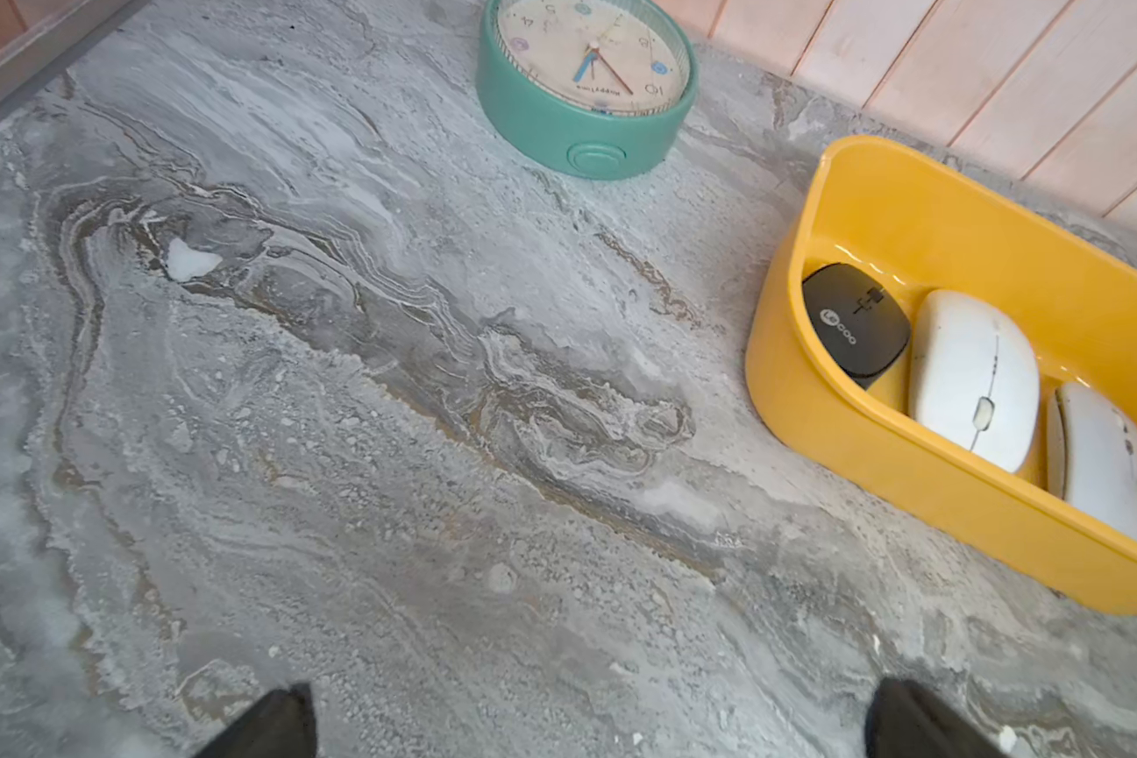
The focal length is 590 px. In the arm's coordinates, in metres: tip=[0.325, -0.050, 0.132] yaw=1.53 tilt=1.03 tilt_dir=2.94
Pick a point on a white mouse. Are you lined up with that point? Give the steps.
White mouse: at (971, 352)
Spot straight below the gripper: (499, 729)
Offset right in the picture ~ 0.208 m
Offset up in the picture ~ 0.147 m
Picture right, in the arm's axes = (cos(yaw), sin(yaw)) = (cos(1.53), sin(1.53)) = (0.041, 0.999)
Picture up, in the arm's axes = (-sin(yaw), cos(yaw)) = (-0.999, 0.041)
Move = offset right * picture right + offset up * picture up = 0.208 * (0.041, 0.999) + 0.147 * (-0.999, 0.041) = (-0.138, 0.214) m
New position = tip + move = (0.325, -0.050) + (-0.138, 0.214) = (0.187, 0.164) m
Length of the move = sqrt((-0.138)**2 + 0.214**2) = 0.255 m
Lined up (within 0.02 m)? 0.255 >= 0.02, so no
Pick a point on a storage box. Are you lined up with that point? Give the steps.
Storage box: at (896, 217)
Spot straight below the gripper: (499, 729)
Offset right in the picture ~ 0.189 m
Offset up in the picture ~ 0.224 m
Picture right, in the arm's axes = (cos(yaw), sin(yaw)) = (cos(1.53), sin(1.53)) = (0.041, 0.999)
Picture up, in the arm's axes = (-sin(yaw), cos(yaw)) = (-0.999, 0.041)
Move = offset right * picture right + offset up * picture up = 0.189 * (0.041, 0.999) + 0.224 * (-0.999, 0.041) = (-0.216, 0.198) m
New position = tip + move = (0.325, -0.050) + (-0.216, 0.198) = (0.109, 0.148) m
Length of the move = sqrt((-0.216)**2 + 0.198**2) = 0.293 m
Lined up (within 0.02 m)? 0.293 >= 0.02, so no
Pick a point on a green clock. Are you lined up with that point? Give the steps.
Green clock: at (586, 60)
Spot straight below the gripper: (499, 729)
Offset right in the picture ~ 0.018 m
Offset up in the picture ~ 0.297 m
Picture right, in the arm's axes = (cos(yaw), sin(yaw)) = (cos(1.53), sin(1.53)) = (0.041, 0.999)
Picture up, in the arm's axes = (-sin(yaw), cos(yaw)) = (-0.999, 0.041)
Move = offset right * picture right + offset up * picture up = 0.018 * (0.041, 0.999) + 0.297 * (-0.999, 0.041) = (-0.296, 0.030) m
New position = tip + move = (0.325, -0.050) + (-0.296, 0.030) = (0.029, -0.020) m
Length of the move = sqrt((-0.296)**2 + 0.030**2) = 0.298 m
Lined up (within 0.02 m)? 0.298 >= 0.02, so no
